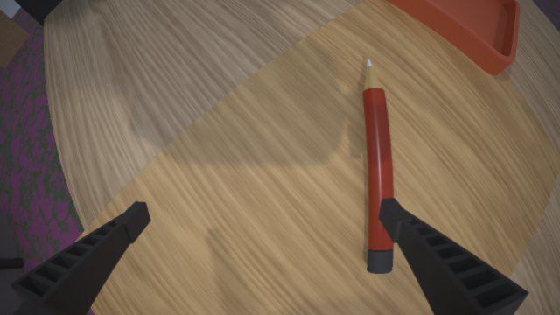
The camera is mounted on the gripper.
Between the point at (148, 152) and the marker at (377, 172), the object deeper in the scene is the point at (148, 152).
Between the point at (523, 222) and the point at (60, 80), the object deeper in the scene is the point at (60, 80).
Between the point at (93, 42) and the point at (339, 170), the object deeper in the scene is the point at (93, 42).
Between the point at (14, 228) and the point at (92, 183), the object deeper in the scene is the point at (14, 228).
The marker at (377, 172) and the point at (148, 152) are 16.0 cm apart.
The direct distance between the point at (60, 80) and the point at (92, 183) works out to 15.2 cm.
